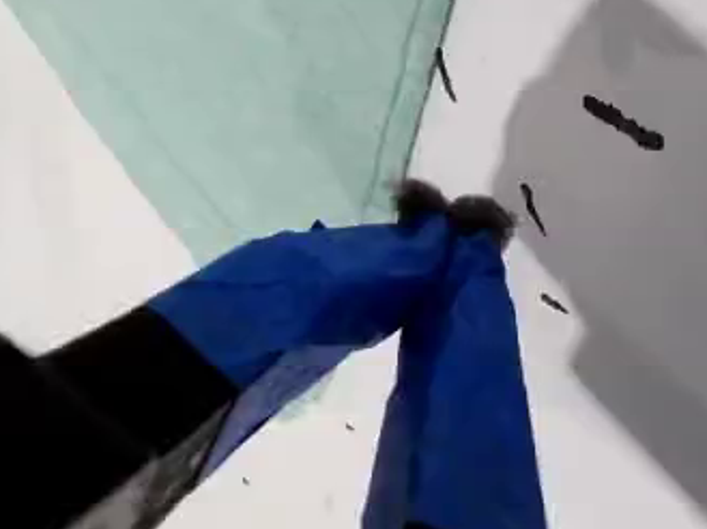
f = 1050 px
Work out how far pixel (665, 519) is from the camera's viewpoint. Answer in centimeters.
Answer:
16.1 cm
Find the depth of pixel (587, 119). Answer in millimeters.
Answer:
154 mm
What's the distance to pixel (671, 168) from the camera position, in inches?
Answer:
5.6 in
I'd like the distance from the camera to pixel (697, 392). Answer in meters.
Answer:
0.149 m
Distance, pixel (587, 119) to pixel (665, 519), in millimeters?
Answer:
63 mm
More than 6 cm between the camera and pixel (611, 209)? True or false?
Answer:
True
